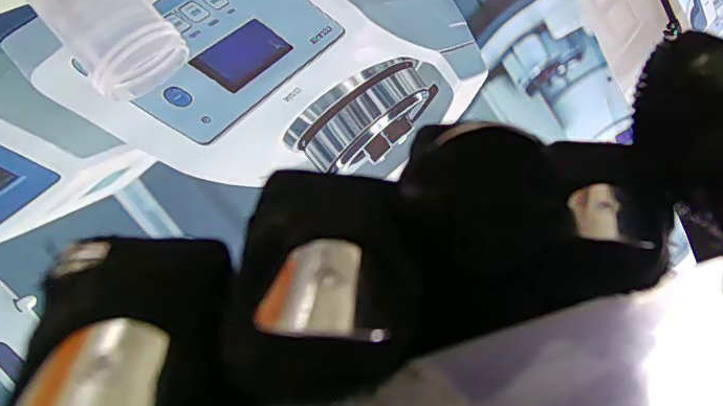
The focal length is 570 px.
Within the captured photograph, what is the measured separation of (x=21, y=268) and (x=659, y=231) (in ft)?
1.958

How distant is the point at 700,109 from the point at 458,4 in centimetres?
114.2

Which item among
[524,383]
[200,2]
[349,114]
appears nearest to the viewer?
[524,383]

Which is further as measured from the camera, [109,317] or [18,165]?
[18,165]

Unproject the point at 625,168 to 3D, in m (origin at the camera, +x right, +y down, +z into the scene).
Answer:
(0.038, -0.005, 0.080)

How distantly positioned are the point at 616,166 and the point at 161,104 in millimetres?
658

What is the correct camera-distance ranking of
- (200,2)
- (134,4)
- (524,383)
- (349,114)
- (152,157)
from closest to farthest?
1. (524,383)
2. (134,4)
3. (152,157)
4. (200,2)
5. (349,114)

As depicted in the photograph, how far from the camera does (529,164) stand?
0.075 m

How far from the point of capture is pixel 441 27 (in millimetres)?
1070

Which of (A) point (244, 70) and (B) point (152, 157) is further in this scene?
(A) point (244, 70)

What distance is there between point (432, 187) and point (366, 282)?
1.6cm

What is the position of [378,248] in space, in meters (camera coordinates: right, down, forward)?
(0.002, 0.006, 0.071)

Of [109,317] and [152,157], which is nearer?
[109,317]

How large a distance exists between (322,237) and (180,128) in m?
0.648

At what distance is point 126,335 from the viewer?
0.226 ft

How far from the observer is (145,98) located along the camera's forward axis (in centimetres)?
66.4

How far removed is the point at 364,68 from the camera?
899 mm

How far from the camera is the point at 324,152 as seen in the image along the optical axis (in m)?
0.802

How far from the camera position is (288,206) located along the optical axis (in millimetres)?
75

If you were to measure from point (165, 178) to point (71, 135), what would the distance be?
9.9 centimetres

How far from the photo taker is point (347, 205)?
0.074 meters

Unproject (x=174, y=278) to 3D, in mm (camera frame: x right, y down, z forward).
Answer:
(-23, 9, 74)

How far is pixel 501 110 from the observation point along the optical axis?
1131 mm
